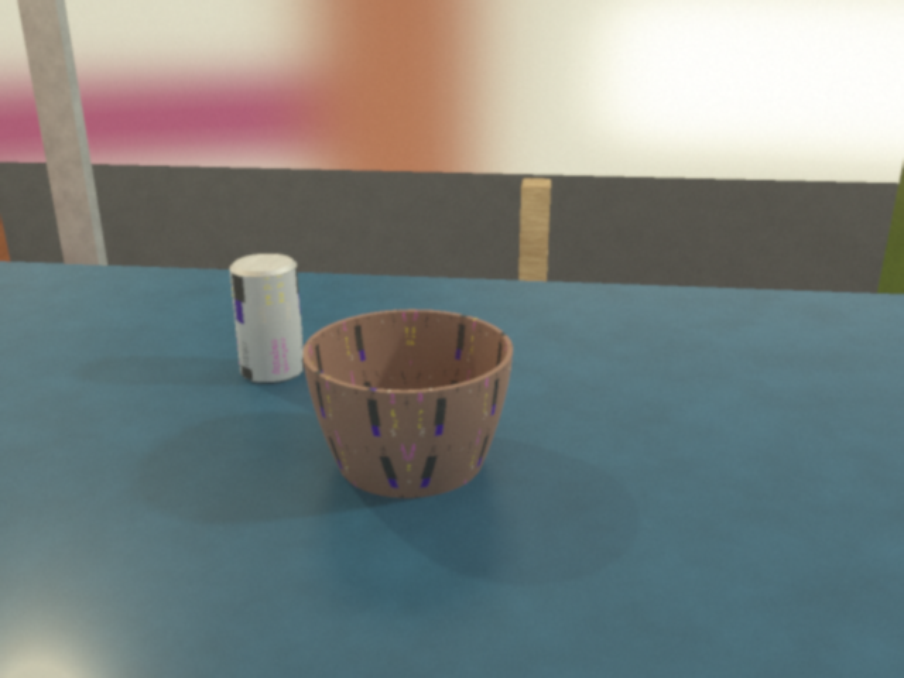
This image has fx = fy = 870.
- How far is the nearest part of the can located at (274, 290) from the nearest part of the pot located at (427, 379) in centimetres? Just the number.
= 11.6
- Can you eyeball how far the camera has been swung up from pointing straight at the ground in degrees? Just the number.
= 67
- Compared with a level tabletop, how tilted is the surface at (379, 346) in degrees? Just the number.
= 81
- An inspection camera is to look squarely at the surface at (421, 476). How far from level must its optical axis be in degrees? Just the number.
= 17
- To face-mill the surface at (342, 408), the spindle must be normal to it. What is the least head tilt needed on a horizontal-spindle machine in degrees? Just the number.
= 8
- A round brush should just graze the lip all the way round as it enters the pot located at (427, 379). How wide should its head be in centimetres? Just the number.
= 16.4
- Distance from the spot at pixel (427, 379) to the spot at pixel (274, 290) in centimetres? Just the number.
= 18.1
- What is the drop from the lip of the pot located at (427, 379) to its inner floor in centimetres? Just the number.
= 10.2
